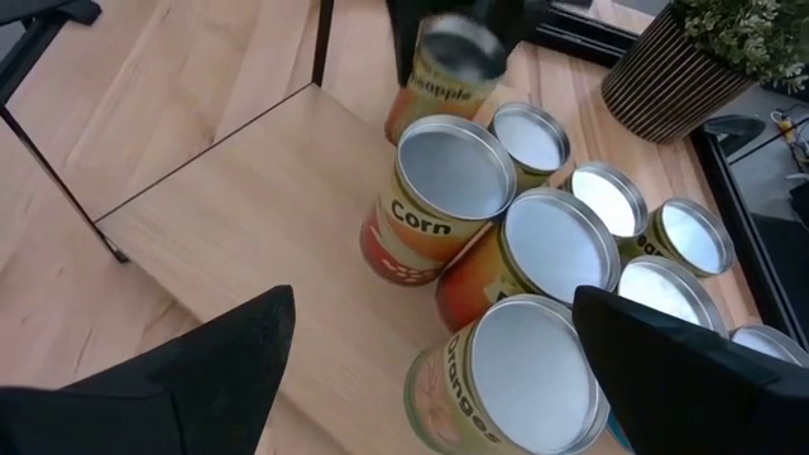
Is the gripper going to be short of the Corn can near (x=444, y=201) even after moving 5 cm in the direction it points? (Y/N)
Y.
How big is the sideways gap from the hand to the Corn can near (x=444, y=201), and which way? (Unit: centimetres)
1.1 cm to the right, roughly.
